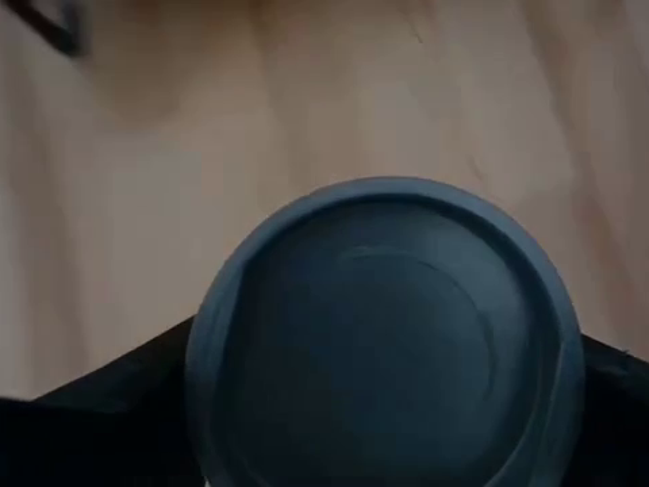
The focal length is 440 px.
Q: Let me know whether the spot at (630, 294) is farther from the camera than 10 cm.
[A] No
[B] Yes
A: [B] Yes
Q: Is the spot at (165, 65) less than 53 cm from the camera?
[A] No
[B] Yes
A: [B] Yes
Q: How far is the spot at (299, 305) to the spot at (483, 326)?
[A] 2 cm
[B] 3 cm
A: [B] 3 cm
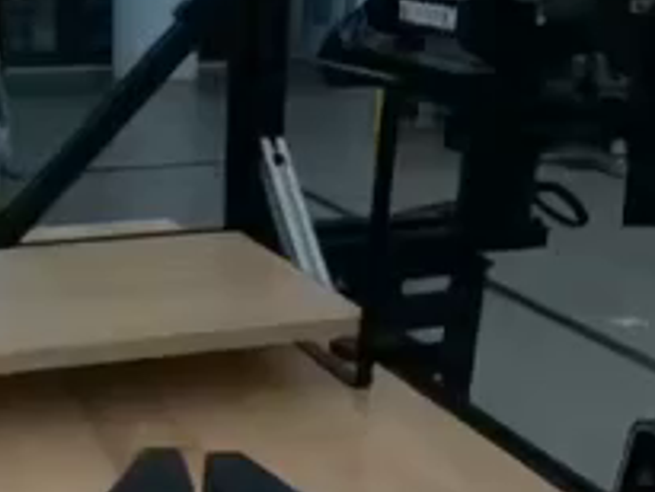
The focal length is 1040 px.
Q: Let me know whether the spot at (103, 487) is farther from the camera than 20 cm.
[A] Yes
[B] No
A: [A] Yes
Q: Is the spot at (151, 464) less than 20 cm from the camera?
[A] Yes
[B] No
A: [A] Yes
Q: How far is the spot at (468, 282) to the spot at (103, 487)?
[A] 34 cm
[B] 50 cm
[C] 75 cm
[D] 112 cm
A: [B] 50 cm
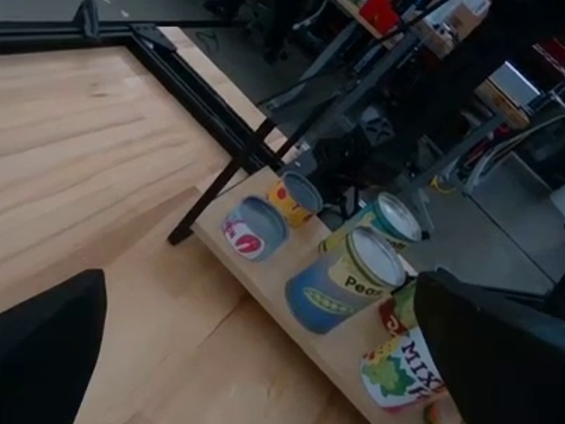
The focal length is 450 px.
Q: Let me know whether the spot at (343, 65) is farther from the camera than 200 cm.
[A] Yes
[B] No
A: [A] Yes
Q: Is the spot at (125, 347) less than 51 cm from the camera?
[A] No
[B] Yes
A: [B] Yes
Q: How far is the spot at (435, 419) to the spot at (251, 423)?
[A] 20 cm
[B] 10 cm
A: [A] 20 cm
